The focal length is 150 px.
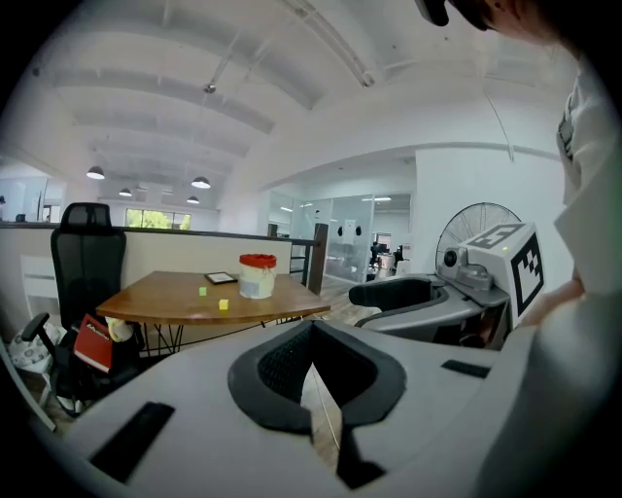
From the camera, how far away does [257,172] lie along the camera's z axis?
3.485 m

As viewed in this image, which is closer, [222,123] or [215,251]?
[215,251]

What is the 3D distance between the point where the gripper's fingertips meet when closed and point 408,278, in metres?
0.110

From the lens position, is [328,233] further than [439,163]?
Yes

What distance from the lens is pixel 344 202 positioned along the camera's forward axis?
3.951m

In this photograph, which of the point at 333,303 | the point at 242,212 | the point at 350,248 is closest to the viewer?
the point at 333,303

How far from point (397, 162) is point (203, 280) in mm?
4067

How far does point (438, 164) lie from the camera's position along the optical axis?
1.042m

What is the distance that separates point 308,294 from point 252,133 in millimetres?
4375

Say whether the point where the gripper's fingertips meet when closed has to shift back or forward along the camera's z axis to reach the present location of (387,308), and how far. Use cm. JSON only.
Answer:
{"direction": "forward", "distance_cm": 4.8}

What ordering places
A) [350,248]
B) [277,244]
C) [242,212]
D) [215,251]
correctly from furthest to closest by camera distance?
[242,212] > [350,248] > [277,244] > [215,251]

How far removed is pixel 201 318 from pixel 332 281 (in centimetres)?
356.1

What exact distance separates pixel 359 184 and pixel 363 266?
215.4cm

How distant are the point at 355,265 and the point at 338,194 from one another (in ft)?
6.641

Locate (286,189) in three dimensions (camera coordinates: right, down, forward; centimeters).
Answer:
(-83.2, -185.6, 440.9)

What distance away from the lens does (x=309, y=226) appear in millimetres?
4744

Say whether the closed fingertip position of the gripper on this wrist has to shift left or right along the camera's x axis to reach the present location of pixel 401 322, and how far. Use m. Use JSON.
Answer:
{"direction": "right", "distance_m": 0.053}

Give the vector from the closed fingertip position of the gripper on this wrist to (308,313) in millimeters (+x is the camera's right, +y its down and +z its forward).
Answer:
(-26, 240, 507)

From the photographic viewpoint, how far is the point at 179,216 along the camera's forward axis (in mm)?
4480

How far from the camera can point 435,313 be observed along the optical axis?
8.1 centimetres

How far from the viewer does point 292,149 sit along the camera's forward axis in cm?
254.9

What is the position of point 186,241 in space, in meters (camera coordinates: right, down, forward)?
(-0.909, -0.044, 0.862)

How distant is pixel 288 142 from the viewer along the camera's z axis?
2642 mm

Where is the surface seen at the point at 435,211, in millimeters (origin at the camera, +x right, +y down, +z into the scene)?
(1135, -334, 1095)

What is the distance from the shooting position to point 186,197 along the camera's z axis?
181.36 inches

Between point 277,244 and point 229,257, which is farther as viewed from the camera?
point 277,244

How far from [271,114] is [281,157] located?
3.969 ft
